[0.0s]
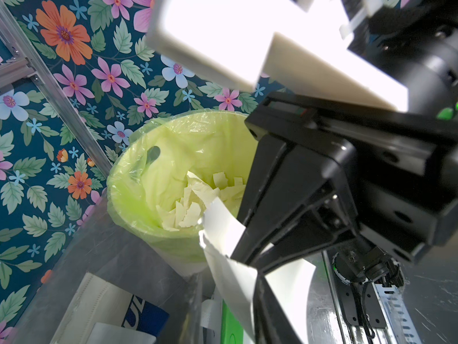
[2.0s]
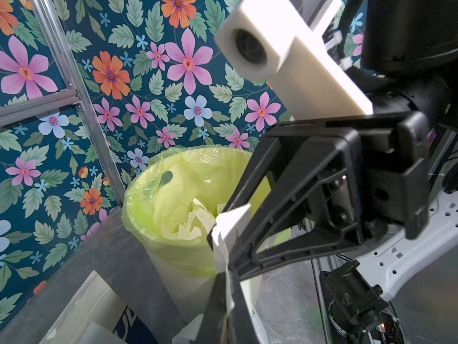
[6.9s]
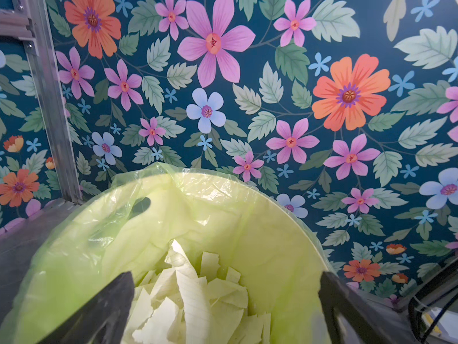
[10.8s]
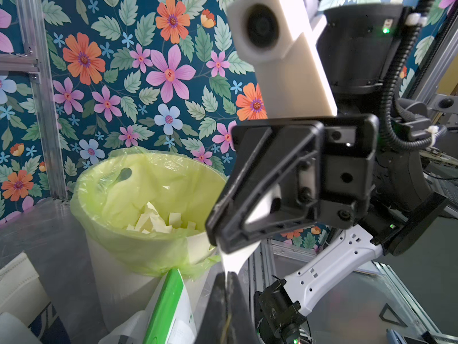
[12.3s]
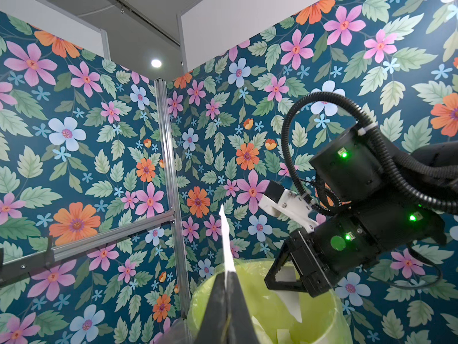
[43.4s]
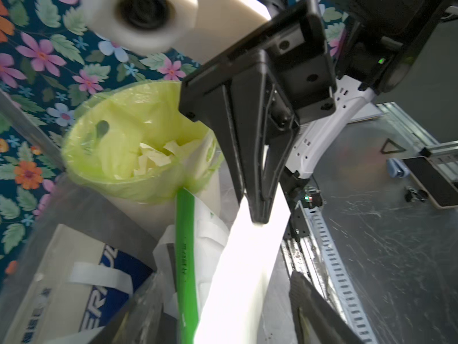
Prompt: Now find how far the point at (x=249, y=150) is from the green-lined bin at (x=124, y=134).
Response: 0.433 m

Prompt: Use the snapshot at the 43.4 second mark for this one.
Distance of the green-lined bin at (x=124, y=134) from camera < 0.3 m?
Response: No

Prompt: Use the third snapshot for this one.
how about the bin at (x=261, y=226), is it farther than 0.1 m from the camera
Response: Yes

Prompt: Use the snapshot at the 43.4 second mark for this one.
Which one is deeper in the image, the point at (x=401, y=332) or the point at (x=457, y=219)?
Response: The point at (x=457, y=219)

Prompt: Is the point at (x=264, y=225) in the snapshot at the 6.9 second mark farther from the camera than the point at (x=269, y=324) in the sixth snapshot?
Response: No

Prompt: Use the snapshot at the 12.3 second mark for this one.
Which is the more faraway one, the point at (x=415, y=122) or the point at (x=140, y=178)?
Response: The point at (x=140, y=178)

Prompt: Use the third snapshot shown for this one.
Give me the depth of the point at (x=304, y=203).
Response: 0.461 m

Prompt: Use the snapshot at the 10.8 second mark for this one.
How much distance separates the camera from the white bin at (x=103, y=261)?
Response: 0.276 m

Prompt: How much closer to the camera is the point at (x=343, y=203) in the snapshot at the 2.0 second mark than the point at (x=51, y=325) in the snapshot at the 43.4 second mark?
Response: 0.132 m

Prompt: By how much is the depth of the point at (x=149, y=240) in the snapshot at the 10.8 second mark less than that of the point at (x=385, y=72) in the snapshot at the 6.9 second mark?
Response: 0.072 m

